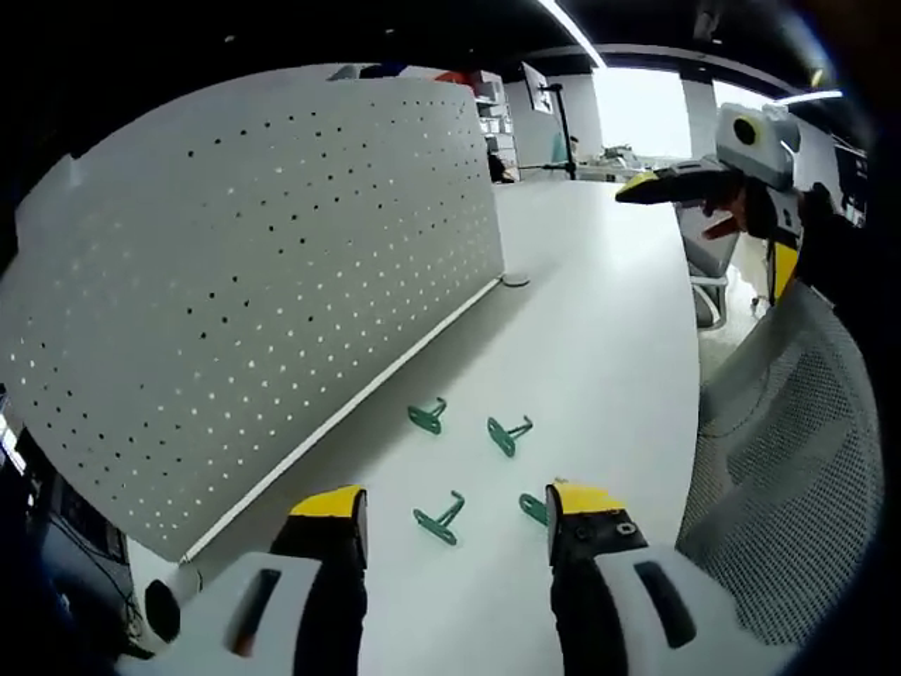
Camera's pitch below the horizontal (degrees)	34 degrees
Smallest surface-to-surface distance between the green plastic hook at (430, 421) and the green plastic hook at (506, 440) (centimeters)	4.8cm
